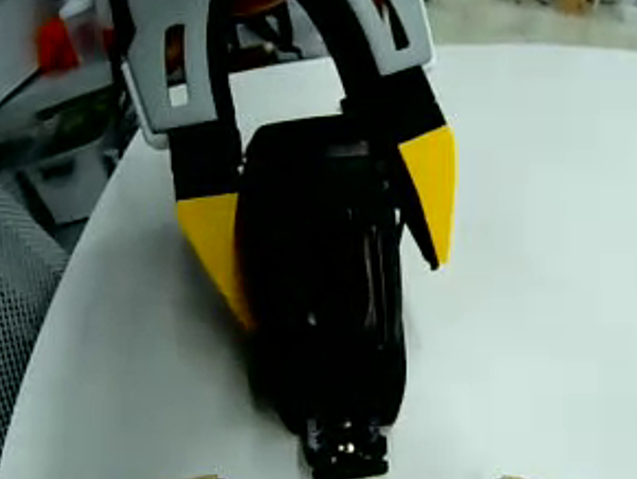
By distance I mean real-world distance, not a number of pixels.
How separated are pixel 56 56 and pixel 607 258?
134.3 centimetres

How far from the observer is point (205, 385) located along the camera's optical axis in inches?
6.79

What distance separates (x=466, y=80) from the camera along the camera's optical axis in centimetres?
36.7

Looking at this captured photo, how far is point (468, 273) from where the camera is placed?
0.656 ft

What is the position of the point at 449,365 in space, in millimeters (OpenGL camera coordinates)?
(49, -48, -166)

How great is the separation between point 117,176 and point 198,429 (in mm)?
216

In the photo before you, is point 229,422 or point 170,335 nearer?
point 229,422

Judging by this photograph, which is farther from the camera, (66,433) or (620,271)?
(620,271)

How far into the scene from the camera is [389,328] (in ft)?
0.458

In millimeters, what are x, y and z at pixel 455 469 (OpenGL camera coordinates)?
(44, -75, -134)

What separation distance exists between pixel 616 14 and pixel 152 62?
408.0cm

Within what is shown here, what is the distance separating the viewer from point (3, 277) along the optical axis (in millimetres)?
229

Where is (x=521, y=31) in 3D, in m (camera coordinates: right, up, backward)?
(1.224, 1.295, -2.471)

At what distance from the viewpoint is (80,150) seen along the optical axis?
1.303 meters

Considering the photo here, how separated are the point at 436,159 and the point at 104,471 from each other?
166 millimetres

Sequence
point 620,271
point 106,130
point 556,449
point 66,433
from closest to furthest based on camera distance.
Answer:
point 556,449
point 66,433
point 620,271
point 106,130

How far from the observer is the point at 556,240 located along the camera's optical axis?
0.208 metres

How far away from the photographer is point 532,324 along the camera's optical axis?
0.174m

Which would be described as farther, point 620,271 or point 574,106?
point 574,106

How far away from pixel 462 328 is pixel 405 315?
2.4 cm

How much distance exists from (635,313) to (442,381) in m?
0.095

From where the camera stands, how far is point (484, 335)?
17.4cm

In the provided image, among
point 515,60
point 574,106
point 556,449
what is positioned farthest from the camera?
point 515,60
